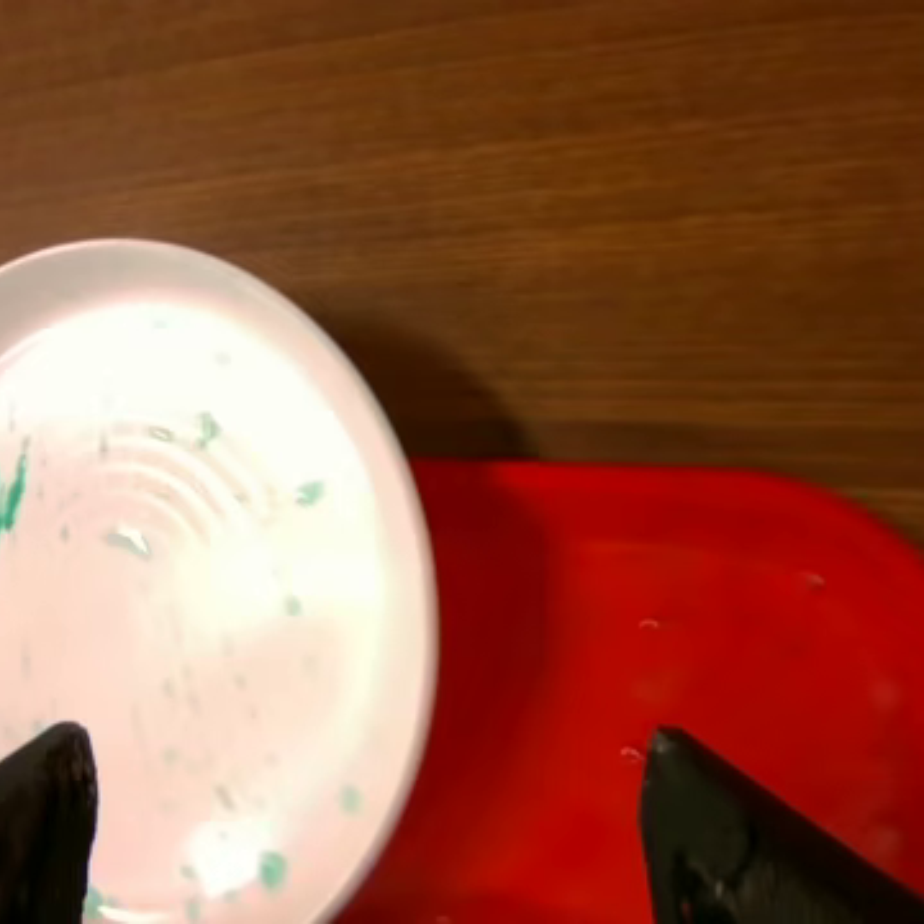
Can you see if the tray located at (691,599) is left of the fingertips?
No.
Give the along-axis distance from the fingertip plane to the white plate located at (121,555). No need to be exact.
About 5 inches.
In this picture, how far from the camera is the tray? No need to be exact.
About 7 inches.
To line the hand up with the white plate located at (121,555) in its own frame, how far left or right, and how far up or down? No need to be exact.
Left by 3 inches, then down by 2 inches.
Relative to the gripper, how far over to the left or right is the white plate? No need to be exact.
Left by 3 inches.
